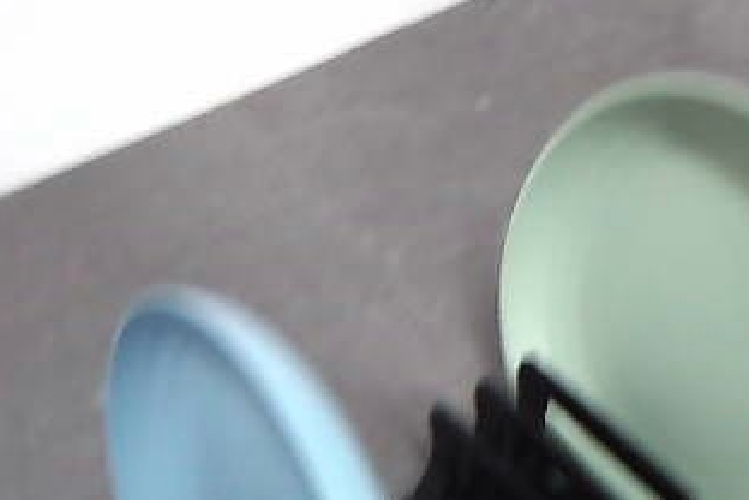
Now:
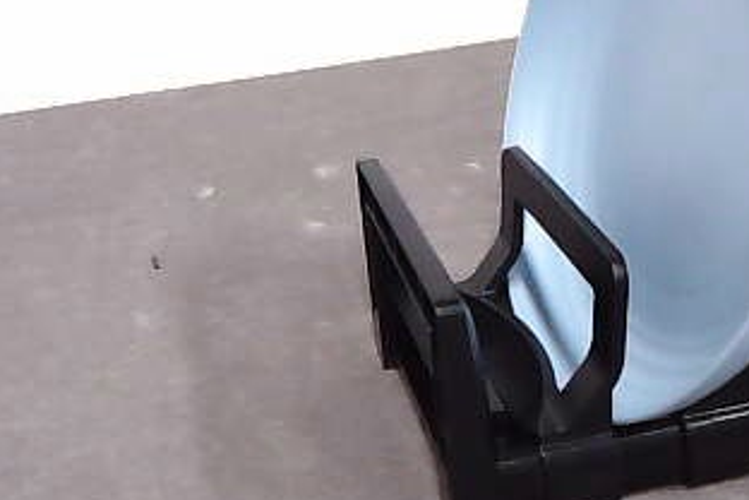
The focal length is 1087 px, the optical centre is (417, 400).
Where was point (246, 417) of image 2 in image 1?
out of view
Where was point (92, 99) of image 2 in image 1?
out of view
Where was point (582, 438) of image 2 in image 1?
out of view
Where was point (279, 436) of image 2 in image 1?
out of view
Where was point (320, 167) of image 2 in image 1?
out of view
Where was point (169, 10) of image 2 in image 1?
out of view
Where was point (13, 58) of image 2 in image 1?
out of view
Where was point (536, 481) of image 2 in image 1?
out of view
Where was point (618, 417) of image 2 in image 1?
out of view
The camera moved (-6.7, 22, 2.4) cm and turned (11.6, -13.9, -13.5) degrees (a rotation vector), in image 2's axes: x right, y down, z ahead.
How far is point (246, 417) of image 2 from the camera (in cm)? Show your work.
Match in image 1: out of view, so can't triangulate
Estimated depth ≈ 39.1 cm
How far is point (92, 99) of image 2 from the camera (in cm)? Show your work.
Match in image 1: out of view, so can't triangulate
Estimated depth ≈ 73.8 cm
